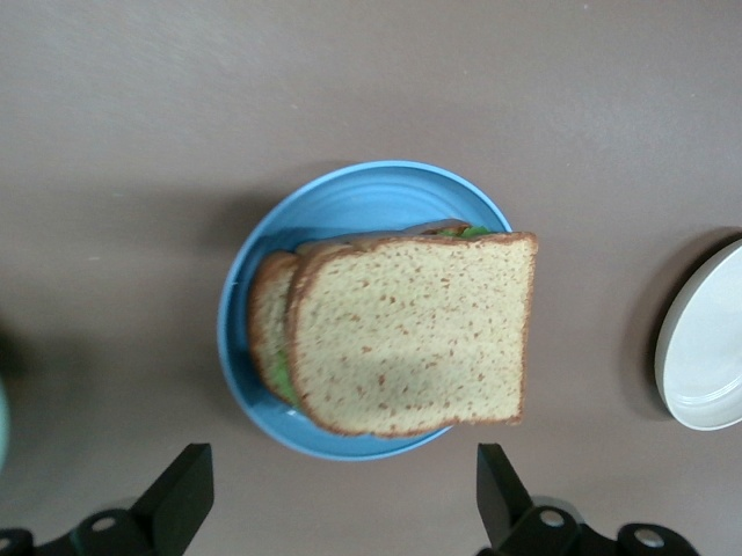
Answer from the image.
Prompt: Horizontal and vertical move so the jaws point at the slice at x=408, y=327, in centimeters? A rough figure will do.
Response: 3 cm to the right, 3 cm up.

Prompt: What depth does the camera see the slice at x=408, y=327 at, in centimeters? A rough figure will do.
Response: 22 cm.

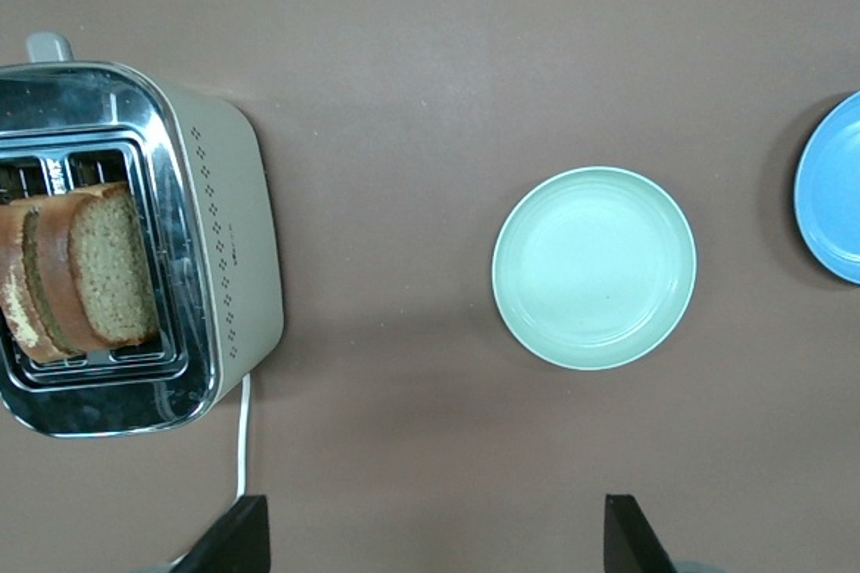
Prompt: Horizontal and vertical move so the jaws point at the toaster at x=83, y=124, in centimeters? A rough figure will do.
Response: 24 cm to the left, 15 cm up.

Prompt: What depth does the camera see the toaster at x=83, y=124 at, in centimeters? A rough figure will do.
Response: 35 cm.

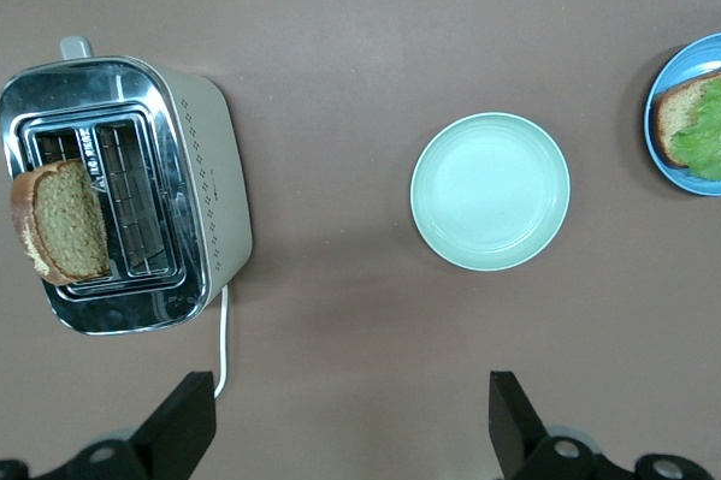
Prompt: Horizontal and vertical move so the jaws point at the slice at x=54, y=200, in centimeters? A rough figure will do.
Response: 27 cm to the left, 5 cm up.

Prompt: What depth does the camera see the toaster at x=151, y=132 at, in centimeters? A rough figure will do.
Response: 40 cm.

